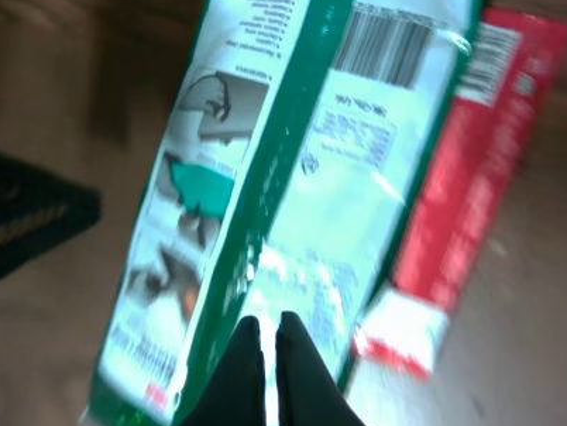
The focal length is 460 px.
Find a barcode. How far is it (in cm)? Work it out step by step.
Location: (387, 33)
Endpoints: (344, 33), (422, 55)
Span in the image = √((422 - 344)² + (55 - 33)²) = 81 px
Physical span ≈ 3.5 cm
Distance from the camera = focal length × physical span / span in the image = 460 × 3.5 / 81 = 19.9 cm
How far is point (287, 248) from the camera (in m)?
0.20
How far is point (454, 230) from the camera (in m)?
0.18
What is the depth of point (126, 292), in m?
0.25
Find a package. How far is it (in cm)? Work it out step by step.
Location: (522, 41)
Endpoints: (391, 365), (532, 15)
Span in the image = √((532 - 391)² + (365 - 15)²) = 377 px
Physical span ≈ 15.4 cm
Distance from the camera = focal length × physical span / span in the image = 460 × 15.4 / 377 = 18.8 cm
